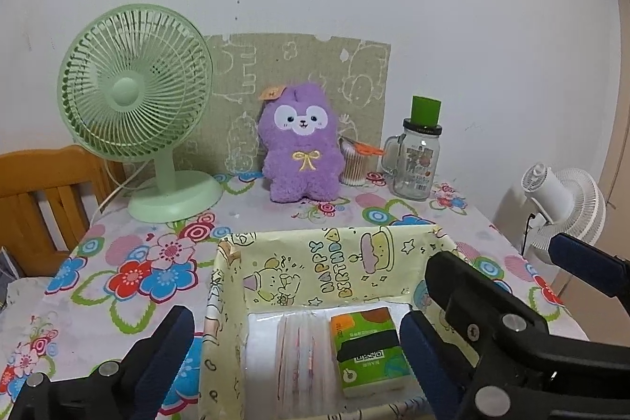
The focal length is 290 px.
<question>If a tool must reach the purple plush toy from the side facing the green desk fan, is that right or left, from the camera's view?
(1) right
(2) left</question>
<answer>2</answer>
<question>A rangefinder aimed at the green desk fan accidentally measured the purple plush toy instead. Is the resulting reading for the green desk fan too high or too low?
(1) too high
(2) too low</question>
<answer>1</answer>
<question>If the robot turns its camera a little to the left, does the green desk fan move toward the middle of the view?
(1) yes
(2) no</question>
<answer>1</answer>
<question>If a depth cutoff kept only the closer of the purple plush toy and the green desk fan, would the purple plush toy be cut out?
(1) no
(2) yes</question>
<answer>2</answer>
